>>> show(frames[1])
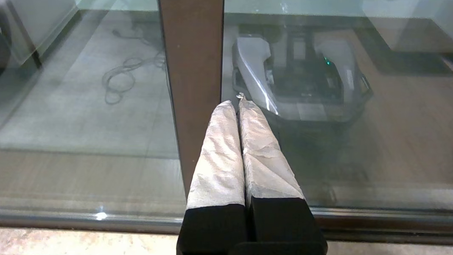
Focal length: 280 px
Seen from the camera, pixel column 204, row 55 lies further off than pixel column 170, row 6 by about 57 mm.
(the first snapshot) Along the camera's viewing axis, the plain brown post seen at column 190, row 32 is 350 mm out.
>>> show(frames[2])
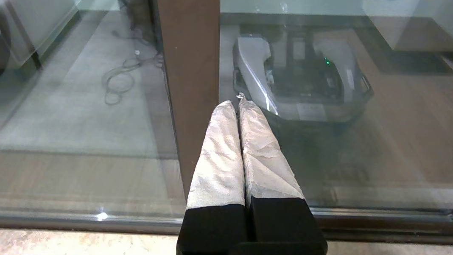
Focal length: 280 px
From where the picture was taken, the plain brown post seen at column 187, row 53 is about 371 mm away.
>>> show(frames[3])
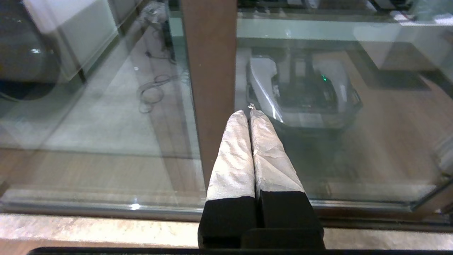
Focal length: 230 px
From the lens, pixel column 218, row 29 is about 325 mm away.
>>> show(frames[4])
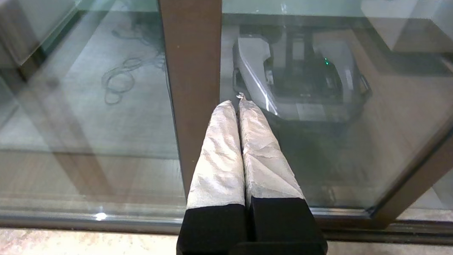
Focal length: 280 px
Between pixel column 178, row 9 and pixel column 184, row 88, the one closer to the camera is pixel column 178, row 9.
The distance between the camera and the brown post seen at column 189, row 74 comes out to 401 mm.
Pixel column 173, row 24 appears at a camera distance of 340 mm.
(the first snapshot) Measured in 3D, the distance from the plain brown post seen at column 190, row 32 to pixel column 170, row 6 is 41 mm.
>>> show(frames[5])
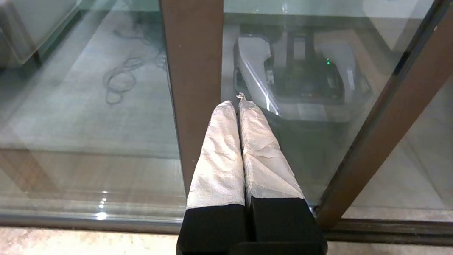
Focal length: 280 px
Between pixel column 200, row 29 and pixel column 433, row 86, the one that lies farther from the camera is pixel column 433, row 86.
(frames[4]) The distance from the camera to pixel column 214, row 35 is 356 mm.
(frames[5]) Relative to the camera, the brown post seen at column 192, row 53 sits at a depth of 375 mm.
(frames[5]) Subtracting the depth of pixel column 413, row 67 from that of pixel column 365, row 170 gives 227 mm.
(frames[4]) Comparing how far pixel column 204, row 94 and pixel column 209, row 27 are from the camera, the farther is pixel column 204, row 94.
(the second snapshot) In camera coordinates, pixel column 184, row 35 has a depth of 350 mm.
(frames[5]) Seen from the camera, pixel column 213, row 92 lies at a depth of 430 mm.
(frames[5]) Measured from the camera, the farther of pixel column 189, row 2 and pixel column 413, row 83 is pixel column 413, row 83.
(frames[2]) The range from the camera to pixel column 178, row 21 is 334 mm.
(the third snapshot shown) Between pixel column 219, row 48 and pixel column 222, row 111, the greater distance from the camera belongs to pixel column 222, row 111.
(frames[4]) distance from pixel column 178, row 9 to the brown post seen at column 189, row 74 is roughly 99 mm
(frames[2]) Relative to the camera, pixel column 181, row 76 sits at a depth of 400 mm.
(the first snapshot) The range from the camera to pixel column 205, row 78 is 408 mm.
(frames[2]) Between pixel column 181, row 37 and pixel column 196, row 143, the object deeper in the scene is pixel column 196, row 143.
